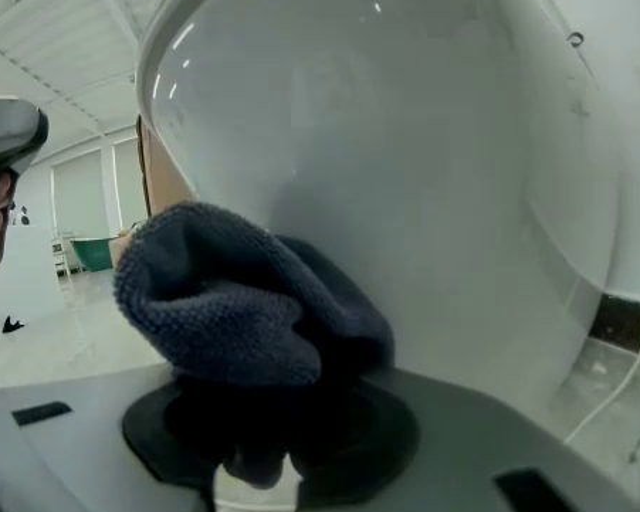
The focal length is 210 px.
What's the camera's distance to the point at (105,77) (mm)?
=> 1457 mm
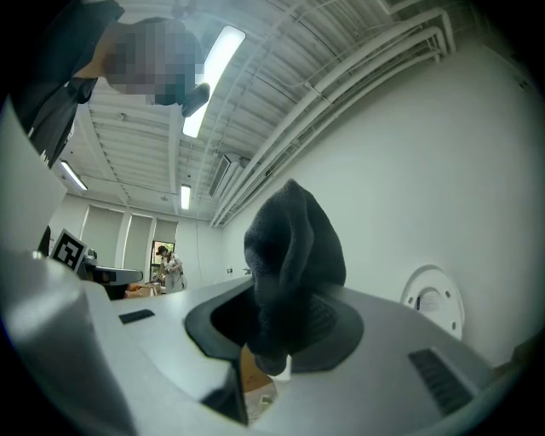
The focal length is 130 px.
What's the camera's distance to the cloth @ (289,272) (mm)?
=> 80 mm
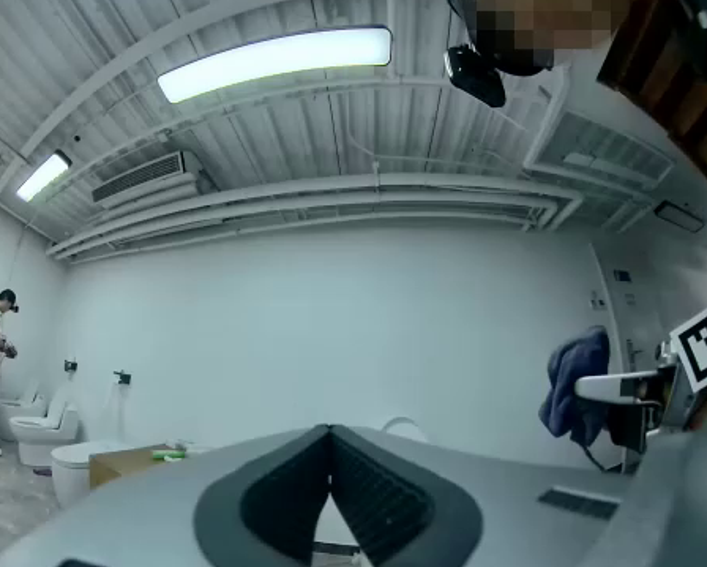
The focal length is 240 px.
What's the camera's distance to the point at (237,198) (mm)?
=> 1649 mm
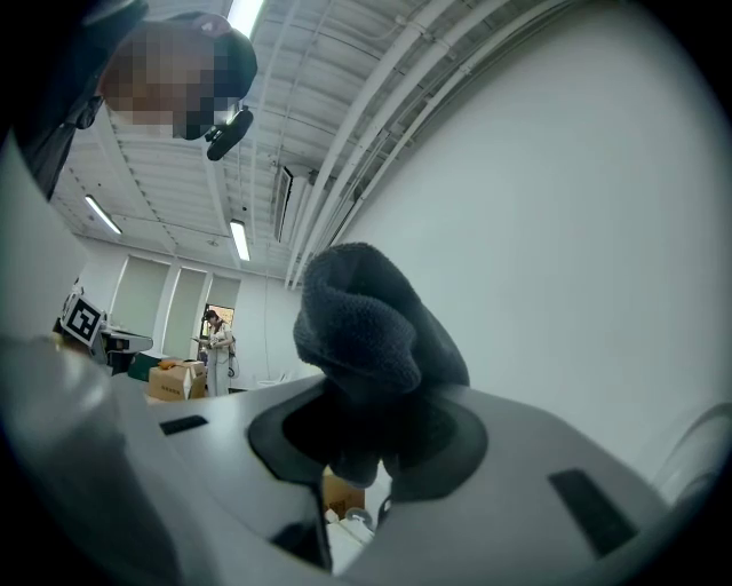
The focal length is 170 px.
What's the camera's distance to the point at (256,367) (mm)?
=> 3119 mm
